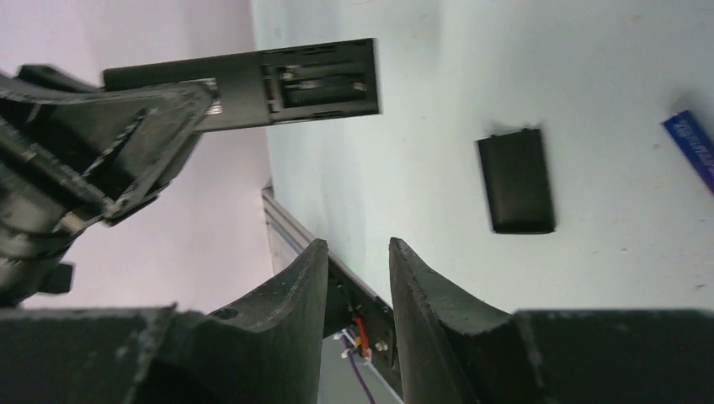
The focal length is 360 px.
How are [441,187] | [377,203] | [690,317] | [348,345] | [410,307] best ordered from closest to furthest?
[690,317] < [410,307] < [441,187] < [377,203] < [348,345]

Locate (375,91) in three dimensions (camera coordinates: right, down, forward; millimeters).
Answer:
(8, -59, 191)

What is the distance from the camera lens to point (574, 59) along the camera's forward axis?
0.18 m

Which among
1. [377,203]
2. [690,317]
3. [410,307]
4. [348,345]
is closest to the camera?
[690,317]

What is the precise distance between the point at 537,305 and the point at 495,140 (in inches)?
4.44

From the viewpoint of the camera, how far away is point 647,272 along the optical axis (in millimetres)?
179

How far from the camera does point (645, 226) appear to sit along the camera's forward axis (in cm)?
17.5

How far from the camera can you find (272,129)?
1.864 ft

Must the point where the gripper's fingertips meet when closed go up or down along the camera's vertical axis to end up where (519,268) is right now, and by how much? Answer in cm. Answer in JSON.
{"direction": "down", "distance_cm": 2.6}

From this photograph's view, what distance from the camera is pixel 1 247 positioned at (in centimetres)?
20.8

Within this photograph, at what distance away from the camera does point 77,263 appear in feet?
1.86

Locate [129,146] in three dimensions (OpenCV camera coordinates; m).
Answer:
(-0.125, -0.031, 0.195)

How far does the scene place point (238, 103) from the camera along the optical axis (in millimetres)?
194

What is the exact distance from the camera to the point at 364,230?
0.41m

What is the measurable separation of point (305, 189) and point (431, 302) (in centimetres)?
45.5

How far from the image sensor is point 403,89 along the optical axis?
294 mm

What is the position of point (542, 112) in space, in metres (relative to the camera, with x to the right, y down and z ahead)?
(0.103, -0.051, 0.203)

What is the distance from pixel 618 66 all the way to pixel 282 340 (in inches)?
7.57

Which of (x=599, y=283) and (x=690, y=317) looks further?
(x=599, y=283)

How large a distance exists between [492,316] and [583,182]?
0.519 feet

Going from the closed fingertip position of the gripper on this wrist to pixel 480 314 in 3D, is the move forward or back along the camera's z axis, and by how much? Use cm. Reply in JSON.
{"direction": "back", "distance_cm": 7.8}

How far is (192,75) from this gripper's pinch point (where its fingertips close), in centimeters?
13.0

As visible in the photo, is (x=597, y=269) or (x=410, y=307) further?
(x=597, y=269)

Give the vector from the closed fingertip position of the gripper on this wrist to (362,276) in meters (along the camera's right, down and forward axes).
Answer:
(0.004, 0.072, 0.293)

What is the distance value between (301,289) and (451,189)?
209 millimetres

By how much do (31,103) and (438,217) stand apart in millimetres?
266

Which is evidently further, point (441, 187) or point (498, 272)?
point (441, 187)
